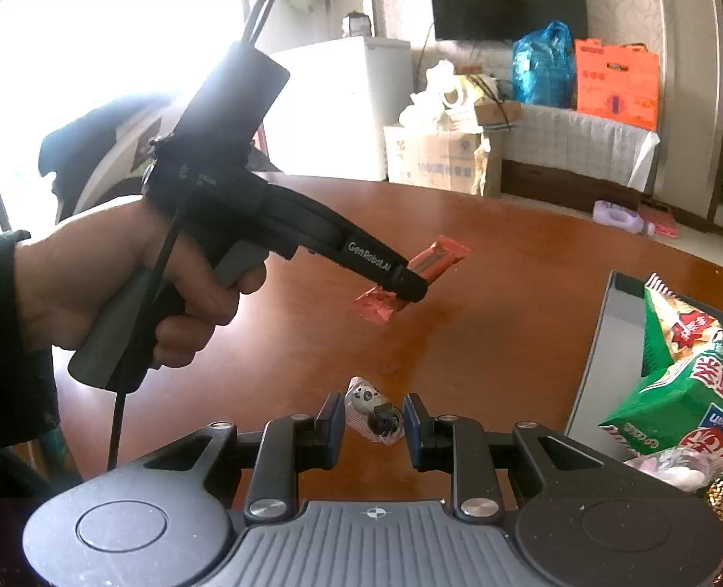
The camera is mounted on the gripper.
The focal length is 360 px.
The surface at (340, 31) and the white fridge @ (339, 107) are 97.5 cm apart.
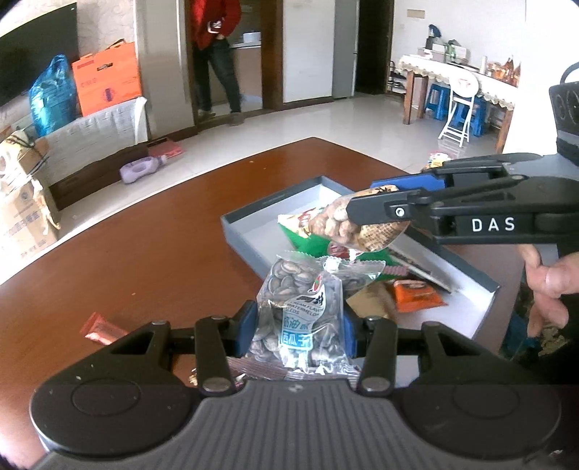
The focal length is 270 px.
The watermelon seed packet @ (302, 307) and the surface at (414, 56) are 293.6 cm apart.
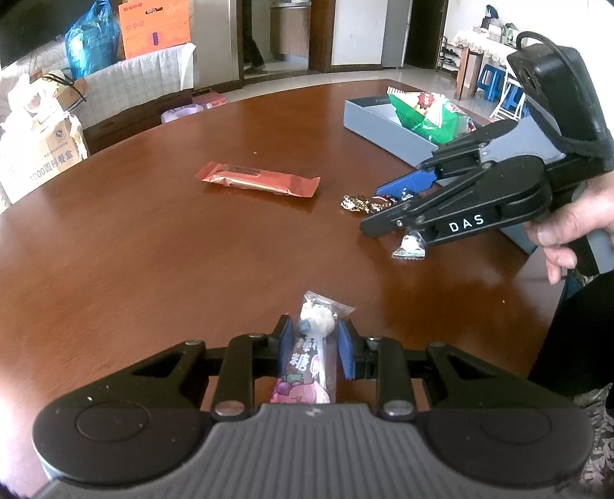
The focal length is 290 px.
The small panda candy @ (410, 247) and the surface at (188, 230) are 18.3 cm apart.
